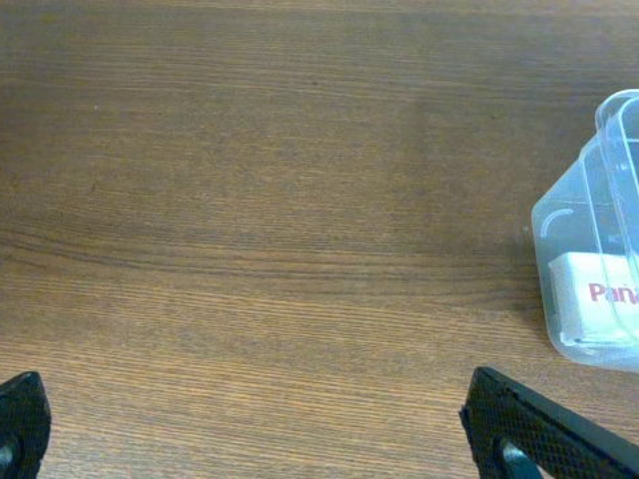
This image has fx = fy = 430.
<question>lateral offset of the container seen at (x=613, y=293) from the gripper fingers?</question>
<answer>right 0.205 metres</answer>
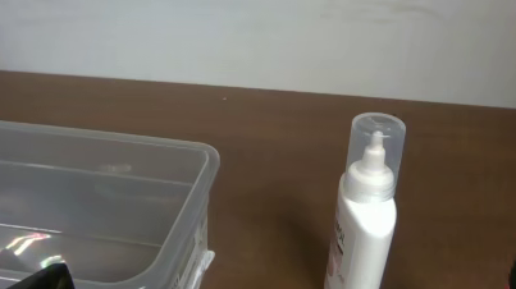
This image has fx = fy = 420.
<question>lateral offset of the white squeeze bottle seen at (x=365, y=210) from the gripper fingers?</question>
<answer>right 0.050 metres</answer>
